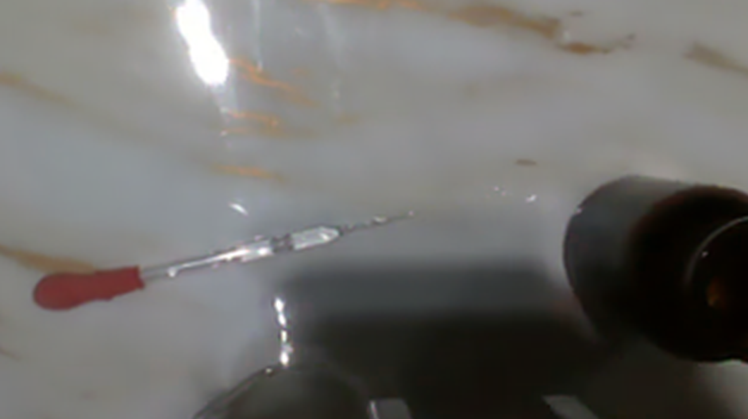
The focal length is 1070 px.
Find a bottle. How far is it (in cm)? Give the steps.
Position in the image: (699, 272)
Opposite edges: (689, 357), (710, 187)
Span in pixels = sqrt((710 - 689)^2 + (357 - 187)^2) = 171 px
Physical span: about 5.3 cm
Depth = focal length * physical span / span in pixels = 1070 * 5.3 / 171 = 33.2 cm
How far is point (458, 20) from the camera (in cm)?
40.1
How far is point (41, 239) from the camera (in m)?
0.399
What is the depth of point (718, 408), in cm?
41.3
